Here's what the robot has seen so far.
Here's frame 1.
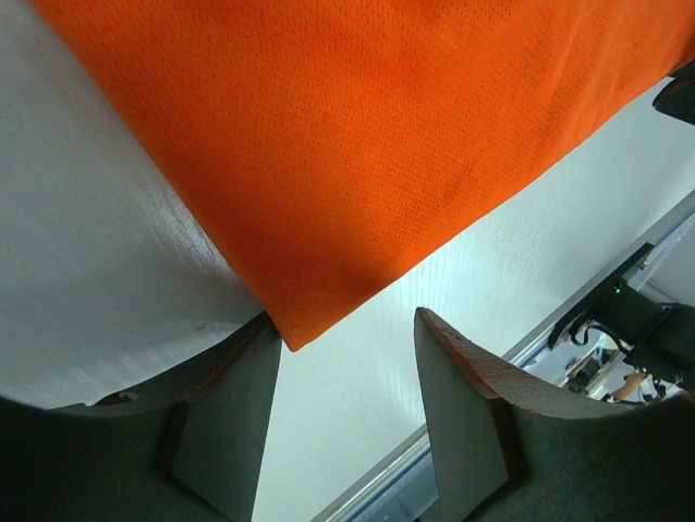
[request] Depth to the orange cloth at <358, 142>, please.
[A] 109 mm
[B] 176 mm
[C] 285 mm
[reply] A
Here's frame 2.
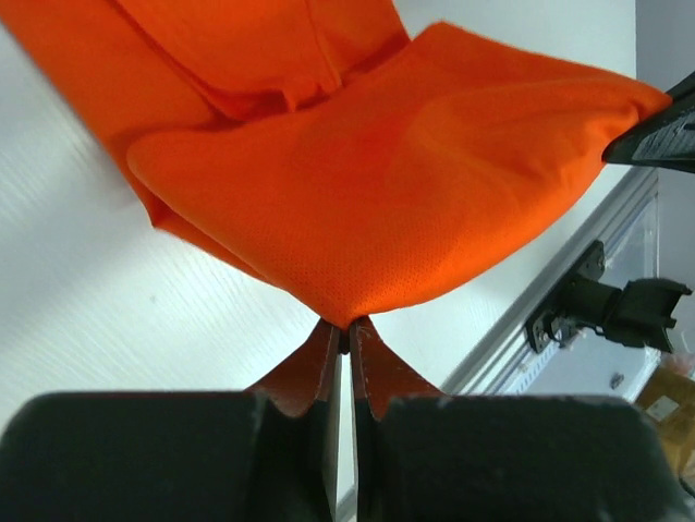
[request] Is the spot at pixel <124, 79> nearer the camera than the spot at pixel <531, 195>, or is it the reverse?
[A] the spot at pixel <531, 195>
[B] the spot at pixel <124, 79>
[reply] A
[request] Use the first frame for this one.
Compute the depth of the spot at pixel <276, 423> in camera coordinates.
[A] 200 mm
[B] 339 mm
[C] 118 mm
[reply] A
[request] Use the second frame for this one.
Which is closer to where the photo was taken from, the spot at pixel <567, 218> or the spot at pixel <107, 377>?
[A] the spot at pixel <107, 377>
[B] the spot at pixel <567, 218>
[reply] A
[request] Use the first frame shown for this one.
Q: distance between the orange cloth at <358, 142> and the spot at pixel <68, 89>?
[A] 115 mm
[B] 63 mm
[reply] B
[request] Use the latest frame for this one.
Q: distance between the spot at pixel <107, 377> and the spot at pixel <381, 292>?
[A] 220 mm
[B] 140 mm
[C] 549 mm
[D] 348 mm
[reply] A
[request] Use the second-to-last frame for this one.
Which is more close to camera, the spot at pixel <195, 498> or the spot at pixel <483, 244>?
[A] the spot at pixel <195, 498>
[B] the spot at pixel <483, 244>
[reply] A
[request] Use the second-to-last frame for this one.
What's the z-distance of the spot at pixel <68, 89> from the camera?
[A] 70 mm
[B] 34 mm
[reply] A
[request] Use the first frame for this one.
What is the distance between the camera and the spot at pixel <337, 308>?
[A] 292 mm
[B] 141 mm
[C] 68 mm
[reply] B
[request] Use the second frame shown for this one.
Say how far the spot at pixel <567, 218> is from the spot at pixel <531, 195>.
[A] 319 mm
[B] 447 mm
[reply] B
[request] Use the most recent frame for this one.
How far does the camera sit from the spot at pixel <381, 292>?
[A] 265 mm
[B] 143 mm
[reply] B
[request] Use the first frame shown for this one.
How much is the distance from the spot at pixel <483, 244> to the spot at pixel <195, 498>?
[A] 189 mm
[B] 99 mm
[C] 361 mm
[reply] A
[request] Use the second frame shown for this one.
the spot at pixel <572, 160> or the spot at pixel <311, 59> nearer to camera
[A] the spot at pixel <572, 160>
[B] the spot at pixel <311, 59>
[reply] A
